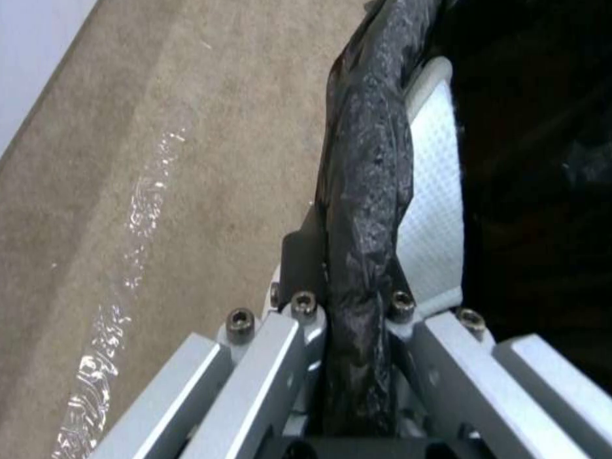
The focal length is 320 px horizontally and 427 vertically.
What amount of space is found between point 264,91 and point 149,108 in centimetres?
23.5

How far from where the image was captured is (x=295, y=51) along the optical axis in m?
0.771

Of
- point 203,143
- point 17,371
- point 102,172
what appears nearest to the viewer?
point 17,371

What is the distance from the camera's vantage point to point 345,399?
91 mm

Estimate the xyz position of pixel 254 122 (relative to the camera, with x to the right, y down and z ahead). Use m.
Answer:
(-0.108, -0.166, 0.661)

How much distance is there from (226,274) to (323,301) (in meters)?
0.458

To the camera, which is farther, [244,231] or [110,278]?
[244,231]

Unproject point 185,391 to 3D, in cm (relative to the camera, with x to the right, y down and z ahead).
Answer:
(-2.8, 2.8, 7.4)

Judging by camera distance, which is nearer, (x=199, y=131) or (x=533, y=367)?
(x=533, y=367)

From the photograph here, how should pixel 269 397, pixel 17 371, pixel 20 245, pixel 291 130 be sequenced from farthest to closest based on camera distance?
pixel 291 130 > pixel 20 245 > pixel 17 371 > pixel 269 397

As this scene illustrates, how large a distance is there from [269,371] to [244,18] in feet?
2.637

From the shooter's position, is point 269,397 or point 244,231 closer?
point 269,397

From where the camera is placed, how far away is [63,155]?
52.4 centimetres

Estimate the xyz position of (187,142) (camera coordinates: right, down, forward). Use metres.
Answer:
(-0.224, -0.122, 0.599)

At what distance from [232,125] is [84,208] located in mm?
282

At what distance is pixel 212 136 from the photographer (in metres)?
0.620

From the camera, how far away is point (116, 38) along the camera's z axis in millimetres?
633

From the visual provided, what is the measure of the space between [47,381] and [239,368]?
1.607 ft

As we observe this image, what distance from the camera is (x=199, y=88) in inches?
25.59

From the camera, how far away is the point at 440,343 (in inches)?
3.25

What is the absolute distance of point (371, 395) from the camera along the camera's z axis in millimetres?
89

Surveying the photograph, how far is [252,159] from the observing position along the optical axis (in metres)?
0.631

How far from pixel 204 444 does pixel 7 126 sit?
62.8 centimetres
